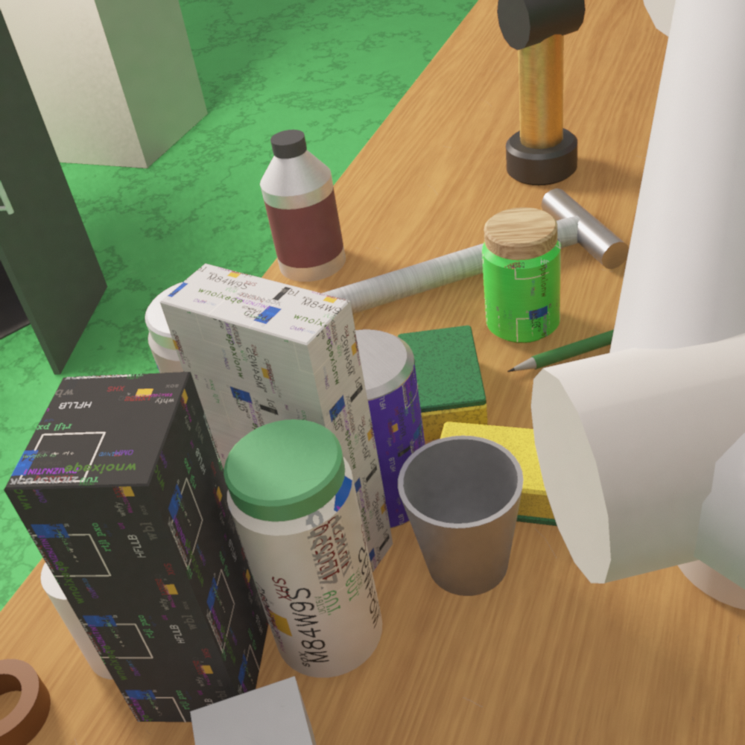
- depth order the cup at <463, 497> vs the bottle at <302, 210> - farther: bottle
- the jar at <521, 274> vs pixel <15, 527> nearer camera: jar at <521, 274>
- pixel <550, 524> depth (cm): 57
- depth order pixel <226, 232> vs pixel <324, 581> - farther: pixel <226, 232>
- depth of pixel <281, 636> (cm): 49
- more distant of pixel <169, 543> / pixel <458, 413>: pixel <458, 413>
